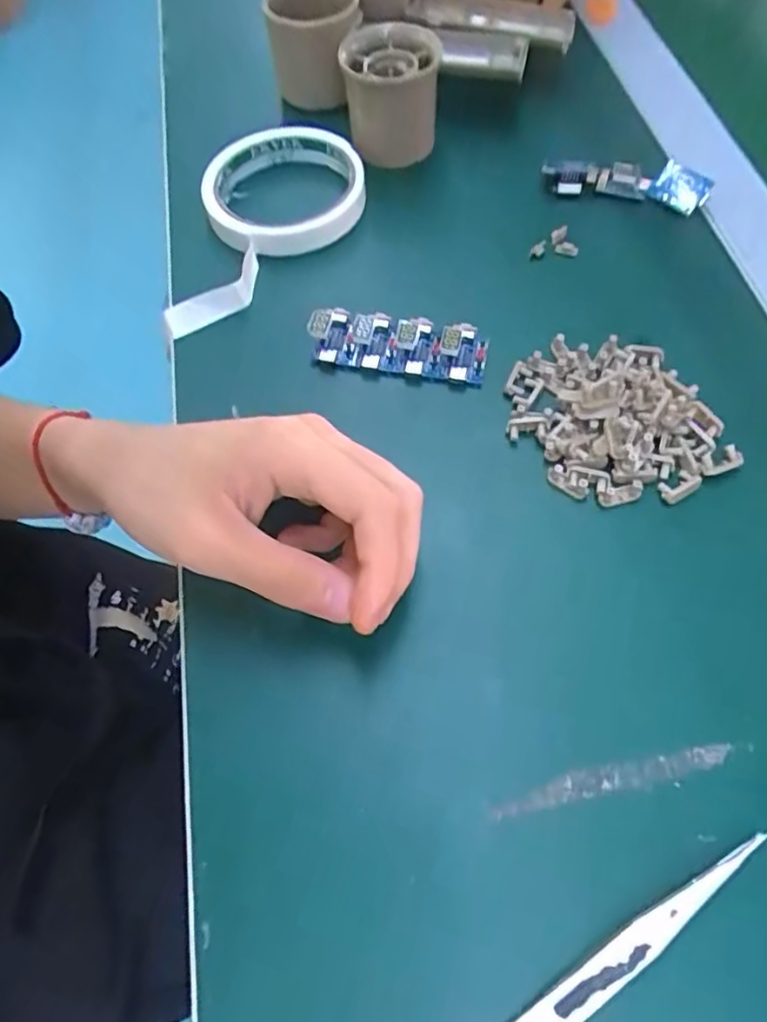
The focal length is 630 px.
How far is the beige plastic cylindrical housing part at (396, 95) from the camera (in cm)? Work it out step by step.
Endpoints: (390, 21), (390, 169)
Physical span ≈ 8.7 cm
Span in the image = 169 - 21 = 148 px
Depth = focal length × physical span / span in the image = 630 × 8.7 / 148 = 37.0 cm
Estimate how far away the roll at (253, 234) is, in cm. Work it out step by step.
Endpoints: (164, 314), (363, 167)
Physical span ≈ 13.3 cm
Span in the image = √((363 - 164)² + (314 - 167)²) = 247 px
Depth = focal length × physical span / span in the image = 630 × 13.3 / 247 = 33.9 cm
